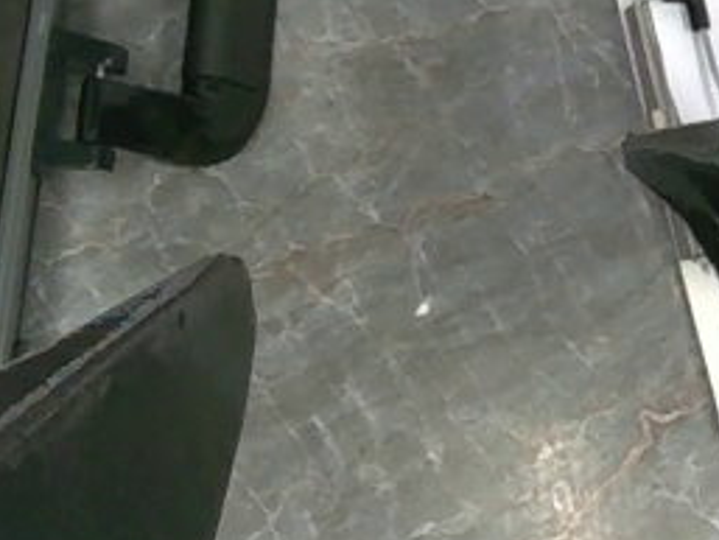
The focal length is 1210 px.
<question>What's farther from the viewpoint: the surface at 20,9 or the surface at 689,331?</question>
<answer>surface at 689,331</answer>
<question>Tell me how far it is between the surface at 20,4 and the surface at 295,527. (Unit: meters) A rough figure will do. Leave out the unit.</question>
<answer>0.16</answer>
<question>What's the z-distance of the surface at 295,527 from the camera in meters? A rough figure will do. Leave out the unit.</question>
<answer>0.37</answer>
